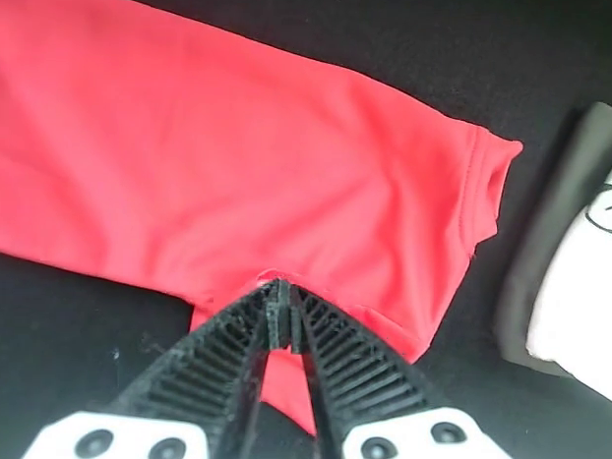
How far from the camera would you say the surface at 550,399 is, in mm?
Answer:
277 mm from the camera.
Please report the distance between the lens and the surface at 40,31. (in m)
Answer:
That's 0.250 m.
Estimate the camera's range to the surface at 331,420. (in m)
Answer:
That's 0.083 m.
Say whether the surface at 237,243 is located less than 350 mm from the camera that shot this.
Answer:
Yes.
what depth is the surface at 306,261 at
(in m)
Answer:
Its depth is about 0.256 m.
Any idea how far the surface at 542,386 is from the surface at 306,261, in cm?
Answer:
17.0 cm or so.
